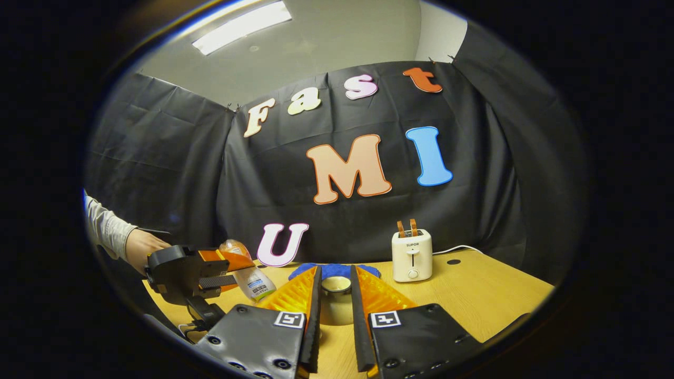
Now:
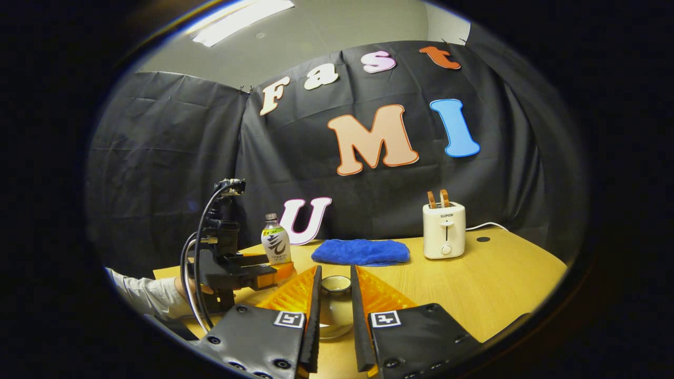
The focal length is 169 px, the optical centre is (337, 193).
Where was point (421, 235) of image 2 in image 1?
[391, 260]
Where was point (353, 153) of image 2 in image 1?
[329, 183]
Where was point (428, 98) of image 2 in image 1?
[404, 127]
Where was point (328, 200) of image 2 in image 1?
[306, 226]
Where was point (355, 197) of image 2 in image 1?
[331, 224]
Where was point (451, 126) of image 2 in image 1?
[425, 155]
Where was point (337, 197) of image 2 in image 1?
[314, 224]
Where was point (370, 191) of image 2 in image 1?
[345, 219]
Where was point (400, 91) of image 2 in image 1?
[378, 120]
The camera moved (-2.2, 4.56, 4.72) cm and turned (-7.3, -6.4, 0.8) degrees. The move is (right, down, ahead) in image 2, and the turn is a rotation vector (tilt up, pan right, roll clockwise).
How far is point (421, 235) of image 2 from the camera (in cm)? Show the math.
In image 1: (391, 260)
Lens distortion: too large to triangulate
Estimated depth ≈ 65.8 cm
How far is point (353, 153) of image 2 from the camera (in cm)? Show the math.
In image 1: (329, 183)
Lens distortion: too large to triangulate
Estimated depth ≈ 75.3 cm
